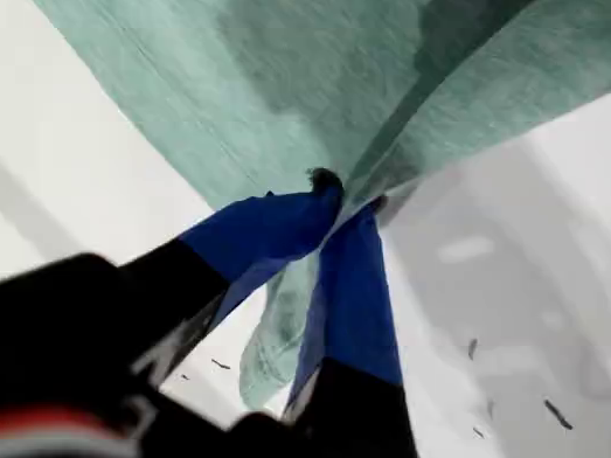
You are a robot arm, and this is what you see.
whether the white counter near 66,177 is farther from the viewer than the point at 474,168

yep

